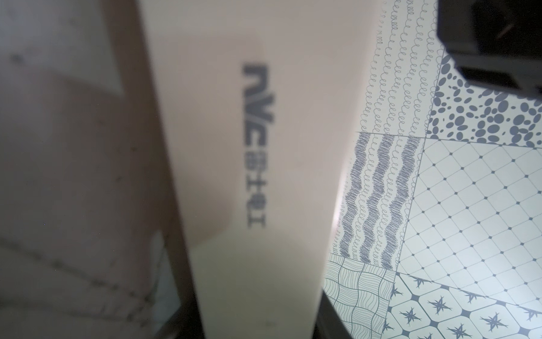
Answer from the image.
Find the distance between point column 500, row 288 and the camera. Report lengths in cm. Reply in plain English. Point column 500, row 288 is at a depth of 54 centimetres.
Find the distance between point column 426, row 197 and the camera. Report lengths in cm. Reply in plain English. Point column 426, row 197 is at a depth of 55 centimetres.
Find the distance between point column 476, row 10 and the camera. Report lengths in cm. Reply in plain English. Point column 476, row 10 is at a depth of 7 centimetres.
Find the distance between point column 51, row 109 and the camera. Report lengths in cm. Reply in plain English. Point column 51, row 109 is at a depth of 3 centimetres.
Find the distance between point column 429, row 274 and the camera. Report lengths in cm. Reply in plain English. Point column 429, row 274 is at a depth of 58 centimetres.
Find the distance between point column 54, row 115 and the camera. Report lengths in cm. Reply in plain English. Point column 54, row 115 is at a depth of 3 centimetres.
